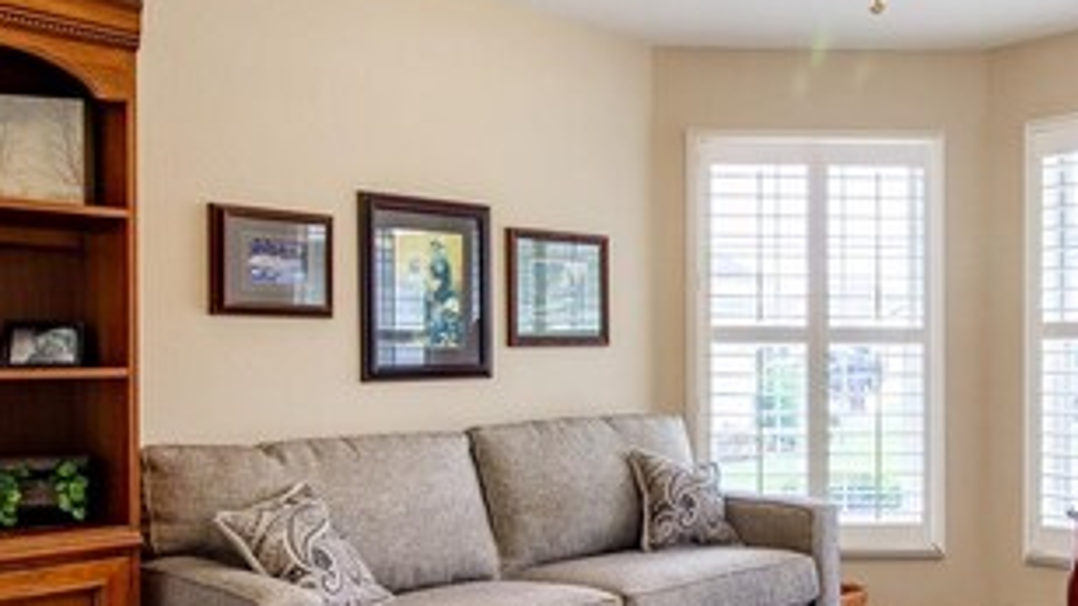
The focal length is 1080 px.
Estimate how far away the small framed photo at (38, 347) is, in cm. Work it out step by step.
Opposite edges: (2, 345), (86, 345)
Physical size ≈ 22.4 cm
Size in the image = 86 - 2 = 84 px
Distance from the camera = focal length · physical size / size in the image = 1080 · 22.4 / 84 = 288.0 cm
